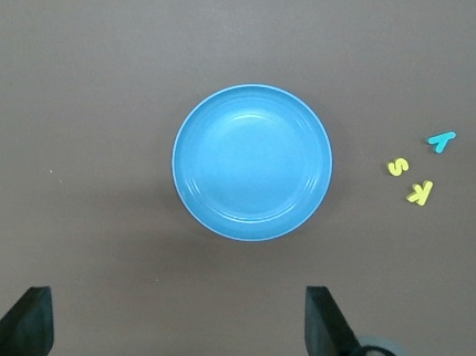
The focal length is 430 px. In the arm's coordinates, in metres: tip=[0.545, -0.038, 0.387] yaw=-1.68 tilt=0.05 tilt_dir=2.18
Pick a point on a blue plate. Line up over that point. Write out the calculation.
Blue plate: pixel (251, 156)
Going straight down, the gripper lands at: (211, 145)
Offset right in the picture: about 0.052 m
Offset up in the picture: about -0.014 m
Picture right, in the arm's axes = (cos(yaw), sin(yaw)) = (cos(-1.68), sin(-1.68)) = (-0.109, -0.994)
Picture up, in the arm's axes = (-sin(yaw), cos(yaw)) = (0.994, -0.109)
Move = offset right * picture right + offset up * picture up = 0.052 * (-0.109, -0.994) + (-0.014) * (0.994, -0.109) = (-0.020, -0.050) m
Target = tip + move = (0.545, -0.038) + (-0.020, -0.050) = (0.525, -0.088) m
Length of the move = sqrt((-0.020)^2 + (-0.050)^2) = 0.054 m
Lined up already (within 0.02 m)? 0.054 >= 0.02, so no
